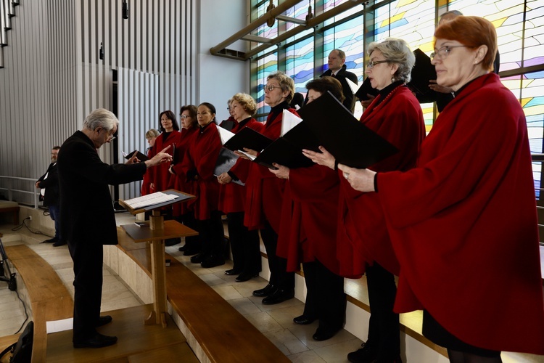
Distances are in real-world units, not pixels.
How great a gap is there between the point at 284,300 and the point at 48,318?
1.94 m

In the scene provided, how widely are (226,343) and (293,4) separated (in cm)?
468

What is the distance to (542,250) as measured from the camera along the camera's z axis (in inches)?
101

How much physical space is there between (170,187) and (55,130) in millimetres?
4621

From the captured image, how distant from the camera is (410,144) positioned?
1.61m

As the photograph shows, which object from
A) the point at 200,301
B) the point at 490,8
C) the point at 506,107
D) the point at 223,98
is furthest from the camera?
the point at 223,98

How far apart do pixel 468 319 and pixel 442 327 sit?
0.09 m

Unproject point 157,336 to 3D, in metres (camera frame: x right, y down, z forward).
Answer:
(-0.72, 0.98, 2.55)

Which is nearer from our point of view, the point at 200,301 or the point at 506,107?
the point at 506,107

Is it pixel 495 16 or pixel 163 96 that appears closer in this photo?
pixel 495 16

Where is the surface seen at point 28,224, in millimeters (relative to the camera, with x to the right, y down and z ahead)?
(-4696, 833, 7762)

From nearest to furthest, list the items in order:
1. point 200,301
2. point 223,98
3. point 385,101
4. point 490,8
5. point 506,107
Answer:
point 506,107 < point 385,101 < point 200,301 < point 490,8 < point 223,98

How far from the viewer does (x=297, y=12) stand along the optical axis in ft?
23.2

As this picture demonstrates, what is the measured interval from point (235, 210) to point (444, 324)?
224 centimetres

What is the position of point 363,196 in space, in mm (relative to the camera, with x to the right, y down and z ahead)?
(355, 58, 1558)

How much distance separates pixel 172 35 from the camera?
25.1 feet

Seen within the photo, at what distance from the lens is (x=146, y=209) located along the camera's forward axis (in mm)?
2205

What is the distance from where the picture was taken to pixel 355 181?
1.28 m

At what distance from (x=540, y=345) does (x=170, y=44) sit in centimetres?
772

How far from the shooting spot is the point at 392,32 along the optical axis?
17.0ft

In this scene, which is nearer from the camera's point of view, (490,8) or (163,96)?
(490,8)

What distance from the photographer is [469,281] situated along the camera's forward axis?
1.07m

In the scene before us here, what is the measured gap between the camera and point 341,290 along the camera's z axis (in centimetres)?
222
